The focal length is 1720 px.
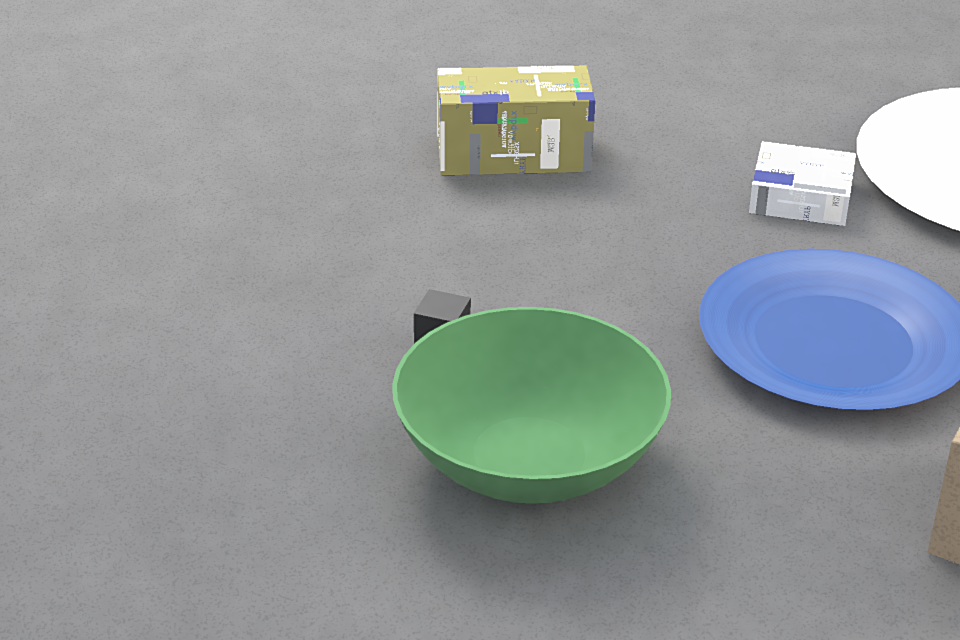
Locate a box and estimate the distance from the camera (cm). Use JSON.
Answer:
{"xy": [802, 183], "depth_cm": 140.6}

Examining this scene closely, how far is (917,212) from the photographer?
1.395 m

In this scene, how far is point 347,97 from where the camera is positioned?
158.0 cm

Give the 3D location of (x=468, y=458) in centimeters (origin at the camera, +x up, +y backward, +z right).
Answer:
(-9.4, -115.8, -0.8)

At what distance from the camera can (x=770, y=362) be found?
124.9cm

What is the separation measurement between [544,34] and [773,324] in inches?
20.30

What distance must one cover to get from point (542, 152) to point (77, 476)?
513 millimetres

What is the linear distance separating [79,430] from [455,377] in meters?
0.263

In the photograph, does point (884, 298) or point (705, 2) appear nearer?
point (884, 298)

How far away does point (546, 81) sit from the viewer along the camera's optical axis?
4.791 feet

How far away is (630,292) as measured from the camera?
132.8 centimetres

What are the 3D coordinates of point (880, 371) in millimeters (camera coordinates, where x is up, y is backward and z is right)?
(-37, -1242, 290)

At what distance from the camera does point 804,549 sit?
109.6 cm

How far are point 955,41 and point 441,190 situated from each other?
0.576m

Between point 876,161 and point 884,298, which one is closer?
point 884,298

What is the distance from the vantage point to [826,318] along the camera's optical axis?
1295 mm

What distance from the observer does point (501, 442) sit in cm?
117.4

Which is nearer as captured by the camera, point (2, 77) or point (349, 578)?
point (349, 578)
